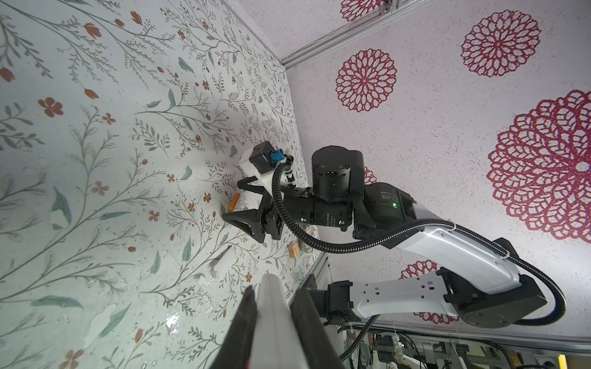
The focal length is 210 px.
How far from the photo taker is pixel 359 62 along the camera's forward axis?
2.524 ft

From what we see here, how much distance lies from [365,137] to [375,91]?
0.16 meters

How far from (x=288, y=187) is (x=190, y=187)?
0.494 feet

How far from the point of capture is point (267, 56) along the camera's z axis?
2.277 ft

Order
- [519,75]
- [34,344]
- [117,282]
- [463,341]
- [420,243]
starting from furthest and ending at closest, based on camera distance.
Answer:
[463,341], [519,75], [420,243], [117,282], [34,344]

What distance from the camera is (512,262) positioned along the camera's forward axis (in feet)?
1.02

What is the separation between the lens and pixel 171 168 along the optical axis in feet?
0.96

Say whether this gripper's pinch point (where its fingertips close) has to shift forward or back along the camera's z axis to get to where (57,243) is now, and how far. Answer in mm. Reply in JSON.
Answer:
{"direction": "forward", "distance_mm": 85}

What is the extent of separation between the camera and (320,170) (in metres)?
0.27

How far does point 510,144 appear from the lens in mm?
608

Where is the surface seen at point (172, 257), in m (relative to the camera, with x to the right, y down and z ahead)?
(-0.137, 0.092, 0.270)

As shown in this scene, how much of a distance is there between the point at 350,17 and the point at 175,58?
665 millimetres

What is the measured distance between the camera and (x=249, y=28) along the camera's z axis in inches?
23.95

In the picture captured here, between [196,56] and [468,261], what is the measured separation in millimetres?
548

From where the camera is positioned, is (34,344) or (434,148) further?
(434,148)

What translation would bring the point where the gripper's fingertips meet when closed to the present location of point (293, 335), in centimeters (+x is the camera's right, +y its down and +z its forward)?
(0.6, -0.5, -2.8)

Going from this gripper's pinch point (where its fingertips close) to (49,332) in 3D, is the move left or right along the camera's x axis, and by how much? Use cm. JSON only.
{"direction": "left", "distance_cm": 18.3}

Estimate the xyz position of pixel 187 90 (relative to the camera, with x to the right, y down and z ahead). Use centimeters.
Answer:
(-15.2, -14.4, 34.7)

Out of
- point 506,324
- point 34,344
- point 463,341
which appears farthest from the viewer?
point 463,341

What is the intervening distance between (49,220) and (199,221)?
161mm

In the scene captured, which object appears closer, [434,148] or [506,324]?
[506,324]

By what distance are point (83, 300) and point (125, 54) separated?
0.27m

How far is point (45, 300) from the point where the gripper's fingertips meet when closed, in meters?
0.21

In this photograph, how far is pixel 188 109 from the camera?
34.1cm

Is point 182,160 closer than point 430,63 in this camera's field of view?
Yes

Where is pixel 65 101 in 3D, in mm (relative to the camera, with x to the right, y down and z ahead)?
(-208, -75, 202)

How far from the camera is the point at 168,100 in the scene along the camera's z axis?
0.31m
